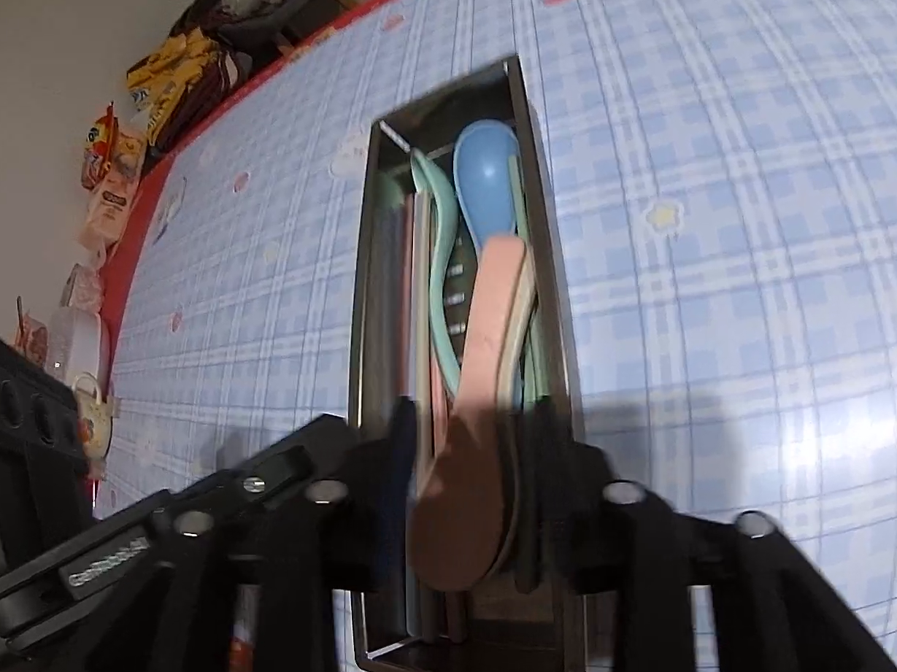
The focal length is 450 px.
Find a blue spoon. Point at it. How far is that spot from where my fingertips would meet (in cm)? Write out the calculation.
Where the fingertips would meet: at (475, 416), depth ≈ 12.9 cm
Blue spoon: at (484, 148), depth ≈ 22.3 cm
Forward = object depth - fingertip depth = 22.3 - 12.9 = 9.4 cm
Right of the fingertips ≈ 0.5 cm
Down from the fingertips ≈ -11.1 cm
Distance = √(forward² + right² + down²) = √(9.4² + 0.5² + (-11.1)²) = 14.6 cm
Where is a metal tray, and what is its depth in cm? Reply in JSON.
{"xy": [520, 651], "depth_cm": 14.0}
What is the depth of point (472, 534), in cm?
14.8
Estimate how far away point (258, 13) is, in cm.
82.9
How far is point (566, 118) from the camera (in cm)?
23.1
